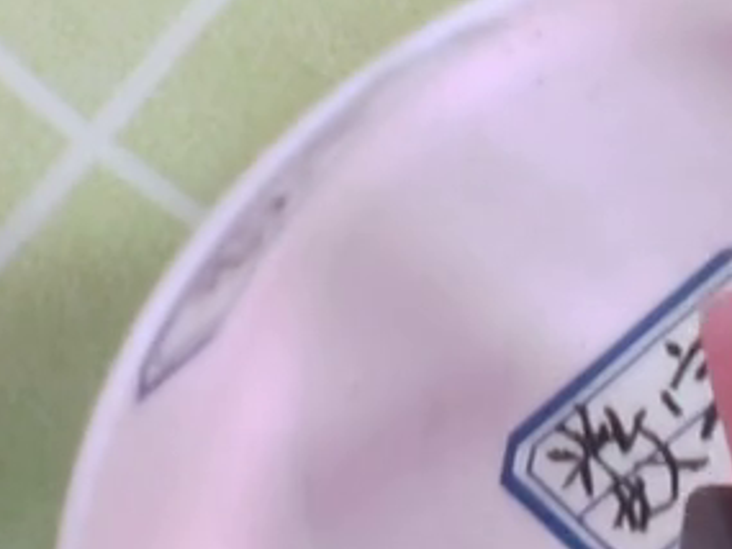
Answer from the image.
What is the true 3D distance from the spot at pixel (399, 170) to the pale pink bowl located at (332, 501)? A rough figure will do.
approx. 4 cm
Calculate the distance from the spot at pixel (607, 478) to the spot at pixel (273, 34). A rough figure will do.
approx. 6 cm
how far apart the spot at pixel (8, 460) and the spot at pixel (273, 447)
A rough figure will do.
approx. 3 cm
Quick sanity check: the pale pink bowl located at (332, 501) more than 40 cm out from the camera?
no
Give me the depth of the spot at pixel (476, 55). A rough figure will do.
approx. 16 cm
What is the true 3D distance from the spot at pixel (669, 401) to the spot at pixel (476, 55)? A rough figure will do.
approx. 4 cm
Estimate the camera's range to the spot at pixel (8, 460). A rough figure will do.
approx. 17 cm
